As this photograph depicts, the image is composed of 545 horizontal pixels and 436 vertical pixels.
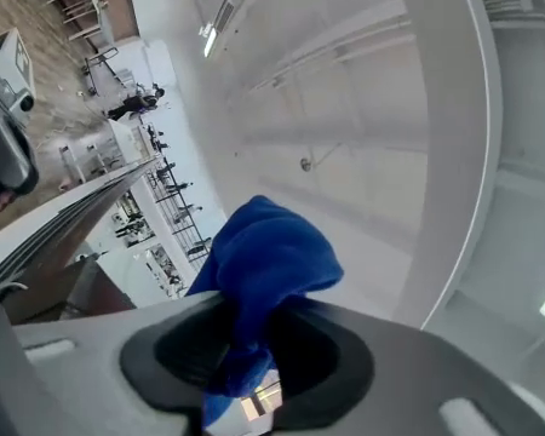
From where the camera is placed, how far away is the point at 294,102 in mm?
2828

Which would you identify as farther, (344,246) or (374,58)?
(344,246)

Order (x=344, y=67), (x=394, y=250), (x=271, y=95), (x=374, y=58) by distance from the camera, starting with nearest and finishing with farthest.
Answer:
(x=374, y=58), (x=344, y=67), (x=394, y=250), (x=271, y=95)

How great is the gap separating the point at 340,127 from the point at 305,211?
2.097 metres

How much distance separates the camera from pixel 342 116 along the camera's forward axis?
2307 mm

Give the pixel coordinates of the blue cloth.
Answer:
(268, 263)

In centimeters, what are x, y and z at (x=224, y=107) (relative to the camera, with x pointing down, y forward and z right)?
(-339.6, 486.3, -140.8)

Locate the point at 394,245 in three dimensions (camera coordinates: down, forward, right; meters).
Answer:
(0.433, 2.573, 1.856)

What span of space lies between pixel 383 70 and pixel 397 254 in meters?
2.485

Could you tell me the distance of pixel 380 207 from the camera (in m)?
2.525

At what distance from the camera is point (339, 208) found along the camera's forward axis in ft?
10.696

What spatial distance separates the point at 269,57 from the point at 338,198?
9.503ft

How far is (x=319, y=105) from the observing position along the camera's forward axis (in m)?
2.514

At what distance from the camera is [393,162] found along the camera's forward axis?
2.058 meters

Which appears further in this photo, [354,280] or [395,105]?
[354,280]

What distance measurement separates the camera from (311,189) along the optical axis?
3663mm

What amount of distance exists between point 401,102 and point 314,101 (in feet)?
4.419

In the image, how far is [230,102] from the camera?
176.49 inches
